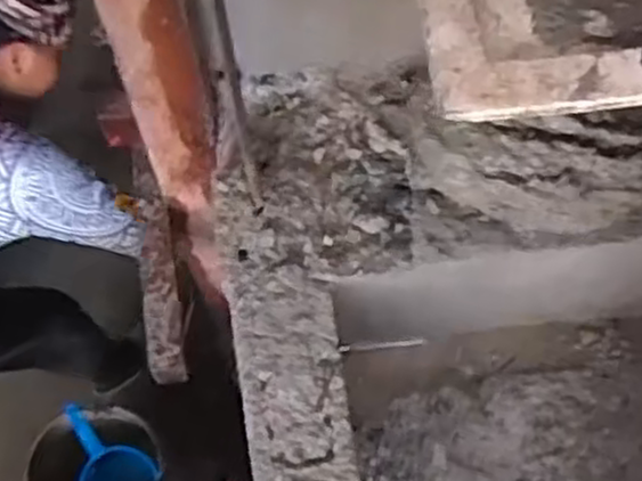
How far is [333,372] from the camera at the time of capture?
2.674ft

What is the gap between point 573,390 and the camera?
1000 millimetres

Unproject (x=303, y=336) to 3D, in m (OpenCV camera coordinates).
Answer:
(-0.016, 0.089, 0.822)

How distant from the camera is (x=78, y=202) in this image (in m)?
1.418

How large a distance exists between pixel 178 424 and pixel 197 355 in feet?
0.566

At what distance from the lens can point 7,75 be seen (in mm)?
1382

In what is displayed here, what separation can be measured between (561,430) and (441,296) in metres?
0.205

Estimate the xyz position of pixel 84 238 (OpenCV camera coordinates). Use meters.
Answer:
(-0.389, -0.003, 1.462)

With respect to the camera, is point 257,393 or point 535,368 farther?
point 535,368

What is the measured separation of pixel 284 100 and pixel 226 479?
1.386m

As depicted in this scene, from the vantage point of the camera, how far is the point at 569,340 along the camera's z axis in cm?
106.2

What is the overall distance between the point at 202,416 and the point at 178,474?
0.473ft

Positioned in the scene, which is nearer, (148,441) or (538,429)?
(538,429)

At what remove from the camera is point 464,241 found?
85.9 cm

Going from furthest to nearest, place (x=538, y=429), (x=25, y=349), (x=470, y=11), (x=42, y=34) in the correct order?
(x=25, y=349), (x=42, y=34), (x=538, y=429), (x=470, y=11)

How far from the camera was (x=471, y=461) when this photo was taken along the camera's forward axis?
97.6cm

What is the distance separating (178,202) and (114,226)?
420 millimetres

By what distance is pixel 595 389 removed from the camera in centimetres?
99.8

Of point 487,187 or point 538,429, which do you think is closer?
point 487,187

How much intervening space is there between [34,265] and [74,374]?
11.73 inches

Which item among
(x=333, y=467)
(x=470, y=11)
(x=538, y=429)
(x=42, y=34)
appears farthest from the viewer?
(x=42, y=34)

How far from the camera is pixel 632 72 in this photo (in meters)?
0.643

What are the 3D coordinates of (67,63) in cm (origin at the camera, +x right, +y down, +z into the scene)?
(-46.7, -32.7, 163.5)
